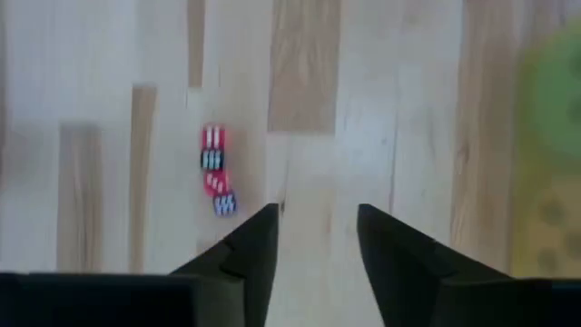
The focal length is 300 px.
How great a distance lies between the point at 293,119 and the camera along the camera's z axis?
0.200 metres

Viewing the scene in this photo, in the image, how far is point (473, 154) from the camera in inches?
8.36

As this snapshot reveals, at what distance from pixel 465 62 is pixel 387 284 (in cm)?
19.3

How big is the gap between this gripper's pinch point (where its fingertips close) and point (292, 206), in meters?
0.094

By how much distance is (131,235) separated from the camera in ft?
0.631

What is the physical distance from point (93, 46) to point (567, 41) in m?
0.296

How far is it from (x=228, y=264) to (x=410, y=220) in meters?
0.177

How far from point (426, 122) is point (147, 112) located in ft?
0.619

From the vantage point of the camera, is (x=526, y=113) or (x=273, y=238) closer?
(x=273, y=238)

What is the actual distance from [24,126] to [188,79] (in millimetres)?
106

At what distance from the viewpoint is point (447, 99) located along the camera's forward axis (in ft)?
0.687

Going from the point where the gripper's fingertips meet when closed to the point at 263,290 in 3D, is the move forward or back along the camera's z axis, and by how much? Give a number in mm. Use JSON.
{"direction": "back", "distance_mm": 30}

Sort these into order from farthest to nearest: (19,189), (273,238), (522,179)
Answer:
(522,179)
(19,189)
(273,238)

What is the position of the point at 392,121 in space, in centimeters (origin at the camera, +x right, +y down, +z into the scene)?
(6.9, -3.1, 20.6)

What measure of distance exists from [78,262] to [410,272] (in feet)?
0.685

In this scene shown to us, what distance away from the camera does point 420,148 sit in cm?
20.9

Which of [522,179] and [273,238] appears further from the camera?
[522,179]

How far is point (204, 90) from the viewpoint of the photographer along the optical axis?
195 mm

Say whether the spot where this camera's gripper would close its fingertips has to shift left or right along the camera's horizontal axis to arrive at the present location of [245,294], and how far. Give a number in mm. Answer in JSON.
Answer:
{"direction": "left", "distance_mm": 20}

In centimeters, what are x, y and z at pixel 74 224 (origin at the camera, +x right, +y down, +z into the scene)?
(-14.0, 3.8, 18.9)

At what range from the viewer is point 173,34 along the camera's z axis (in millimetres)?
192

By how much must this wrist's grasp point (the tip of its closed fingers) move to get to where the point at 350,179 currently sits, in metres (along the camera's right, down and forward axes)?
(0.029, -0.009, 0.096)

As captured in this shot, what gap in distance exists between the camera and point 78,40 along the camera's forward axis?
0.187 meters

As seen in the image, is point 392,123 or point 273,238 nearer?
point 273,238

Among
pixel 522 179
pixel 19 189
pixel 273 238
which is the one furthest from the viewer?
pixel 522 179

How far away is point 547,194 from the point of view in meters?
0.193

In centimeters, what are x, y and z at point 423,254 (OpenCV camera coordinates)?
(3.0, 2.0, 6.7)
